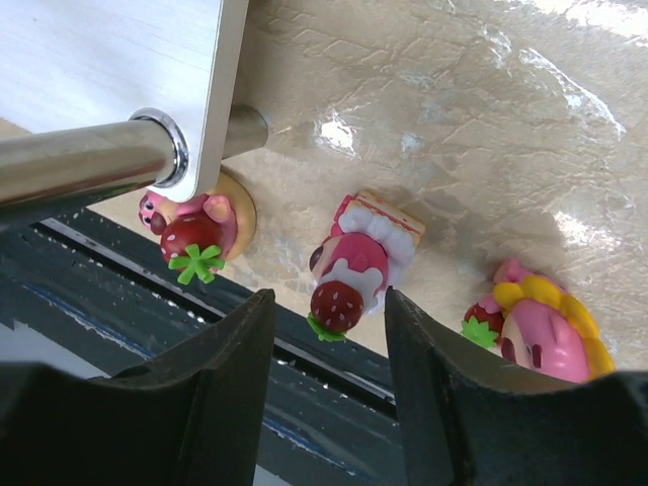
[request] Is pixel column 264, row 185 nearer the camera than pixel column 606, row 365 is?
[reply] nope
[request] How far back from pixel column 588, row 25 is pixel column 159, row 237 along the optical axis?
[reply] approx. 12.2 centimetres
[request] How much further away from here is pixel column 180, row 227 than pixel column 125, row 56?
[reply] approx. 4.8 centimetres
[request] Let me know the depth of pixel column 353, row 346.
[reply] approx. 24.9 centimetres
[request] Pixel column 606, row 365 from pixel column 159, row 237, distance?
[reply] approx. 25.4 centimetres
